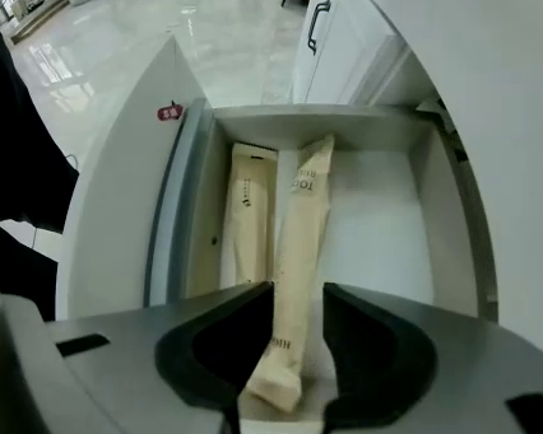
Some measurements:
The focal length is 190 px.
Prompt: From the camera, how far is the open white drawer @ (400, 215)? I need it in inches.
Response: 6.2in, roughly.

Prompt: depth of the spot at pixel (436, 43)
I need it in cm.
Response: 6.0cm.

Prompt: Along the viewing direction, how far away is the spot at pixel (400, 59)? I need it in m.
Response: Somewhere near 0.104m.

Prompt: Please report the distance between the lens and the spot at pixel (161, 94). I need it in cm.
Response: The depth is 11.4cm.

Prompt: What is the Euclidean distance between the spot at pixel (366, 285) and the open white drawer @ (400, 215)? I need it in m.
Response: Somewhere around 0.073m.

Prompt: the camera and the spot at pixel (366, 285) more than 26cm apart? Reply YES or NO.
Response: NO

